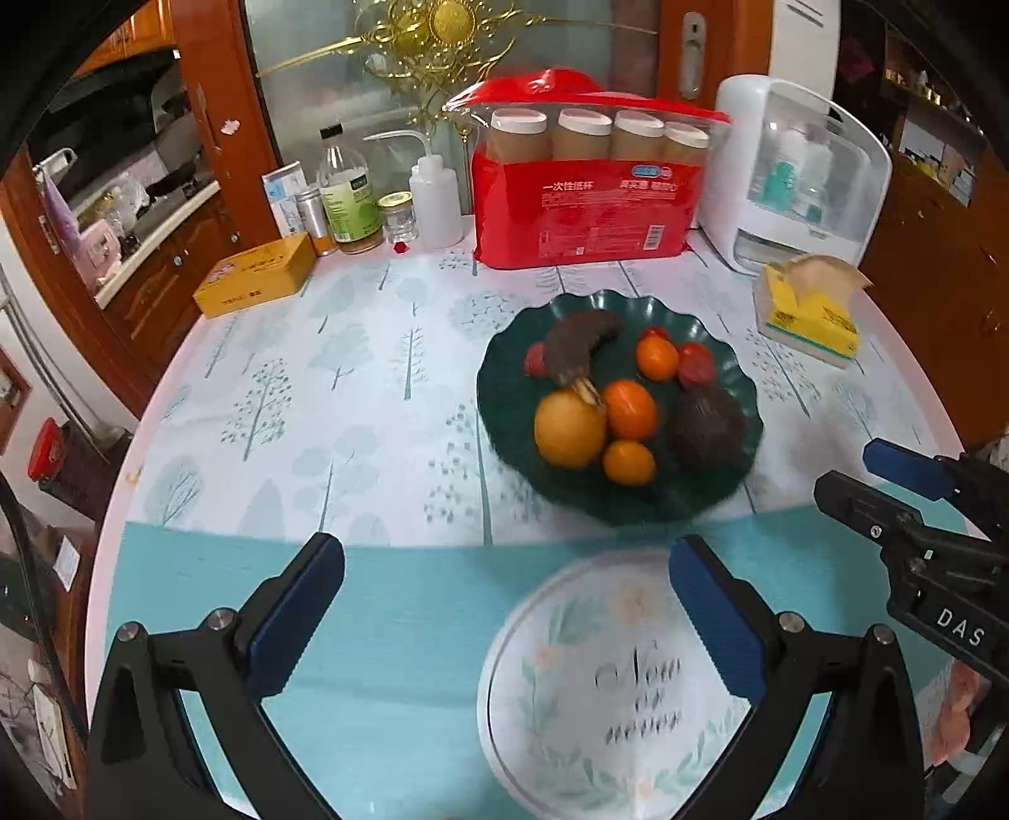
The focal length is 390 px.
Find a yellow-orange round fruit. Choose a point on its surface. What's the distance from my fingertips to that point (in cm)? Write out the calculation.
Where the fingertips would meet: at (501, 528), depth ≈ 13.1 cm
Yellow-orange round fruit: at (569, 428), depth ≈ 25.2 cm
Ahead = object depth - fingertip depth = 25.2 - 13.1 = 12.1 cm
Right of the fingertips ≈ 4.4 cm
Down from the fingertips ≈ -3.4 cm
Straight-line distance = √(ahead² + right² + down²) = √(12.1² + 4.4² + (-3.4)²) = 13.3 cm
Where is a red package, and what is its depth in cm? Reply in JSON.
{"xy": [569, 212], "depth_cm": 37.1}
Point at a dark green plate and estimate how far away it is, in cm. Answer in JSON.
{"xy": [509, 397], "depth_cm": 31.1}
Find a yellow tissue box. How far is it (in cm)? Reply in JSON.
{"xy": [271, 272], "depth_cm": 41.9}
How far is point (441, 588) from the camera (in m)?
0.240
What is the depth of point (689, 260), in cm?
45.4
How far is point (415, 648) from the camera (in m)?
0.217
